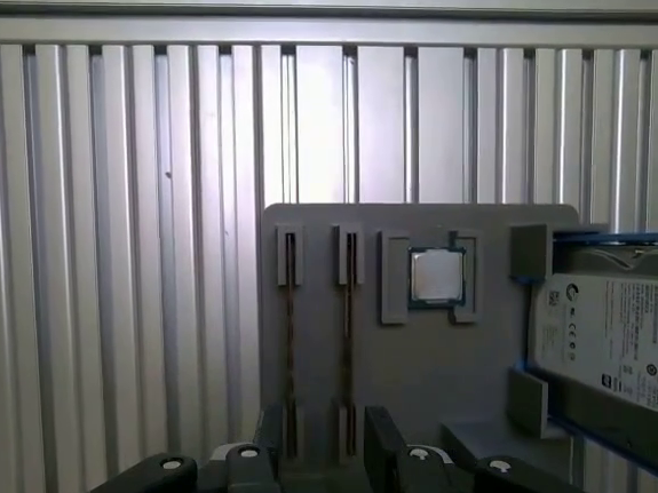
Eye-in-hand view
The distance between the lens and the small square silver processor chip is 0.275 metres.
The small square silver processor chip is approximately 0.033 metres in width.
